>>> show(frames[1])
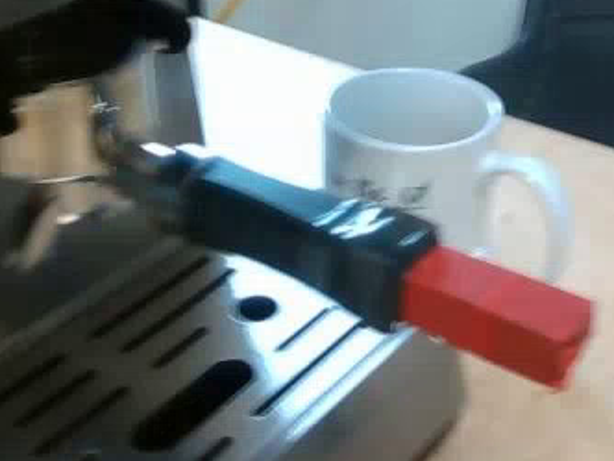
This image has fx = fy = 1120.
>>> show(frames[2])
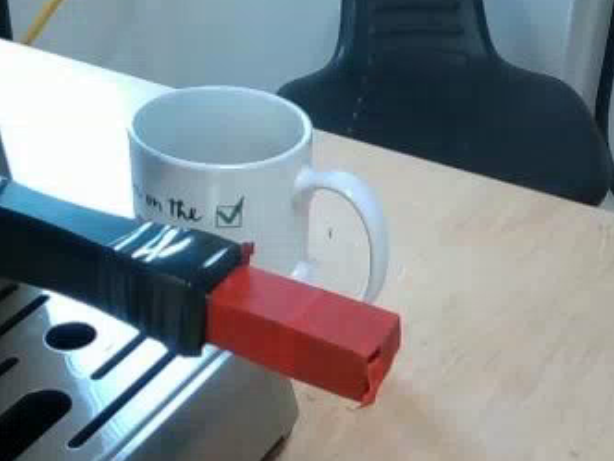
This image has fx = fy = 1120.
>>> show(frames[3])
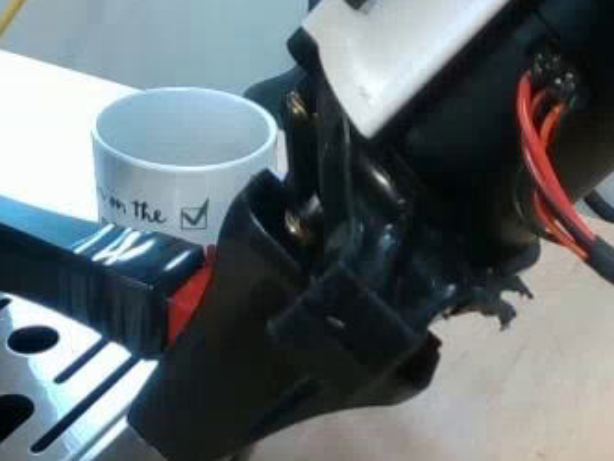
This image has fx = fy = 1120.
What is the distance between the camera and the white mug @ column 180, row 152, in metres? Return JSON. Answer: {"answer_m": 0.55}
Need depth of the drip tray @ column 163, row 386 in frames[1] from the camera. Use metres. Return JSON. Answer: {"answer_m": 0.40}
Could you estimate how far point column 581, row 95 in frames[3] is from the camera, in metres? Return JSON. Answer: {"answer_m": 0.22}
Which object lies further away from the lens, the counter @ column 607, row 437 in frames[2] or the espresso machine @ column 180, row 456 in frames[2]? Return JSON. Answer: {"answer": "counter"}
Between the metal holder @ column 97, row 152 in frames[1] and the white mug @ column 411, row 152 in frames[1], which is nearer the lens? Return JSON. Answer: {"answer": "metal holder"}
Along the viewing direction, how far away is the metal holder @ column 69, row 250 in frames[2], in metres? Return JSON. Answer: {"answer_m": 0.30}
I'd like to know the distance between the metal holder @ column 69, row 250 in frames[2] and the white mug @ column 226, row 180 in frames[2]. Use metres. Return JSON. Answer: {"answer_m": 0.18}
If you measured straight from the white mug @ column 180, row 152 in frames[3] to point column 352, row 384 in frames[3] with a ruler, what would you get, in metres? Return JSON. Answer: {"answer_m": 0.36}
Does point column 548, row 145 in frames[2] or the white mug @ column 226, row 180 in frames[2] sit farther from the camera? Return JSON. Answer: {"answer": "point column 548, row 145 in frames[2]"}
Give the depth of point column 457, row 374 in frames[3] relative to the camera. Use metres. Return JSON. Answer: {"answer_m": 0.51}
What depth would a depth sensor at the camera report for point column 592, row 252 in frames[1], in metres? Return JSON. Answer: {"answer_m": 0.58}
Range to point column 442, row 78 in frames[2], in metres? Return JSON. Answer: {"answer_m": 1.20}
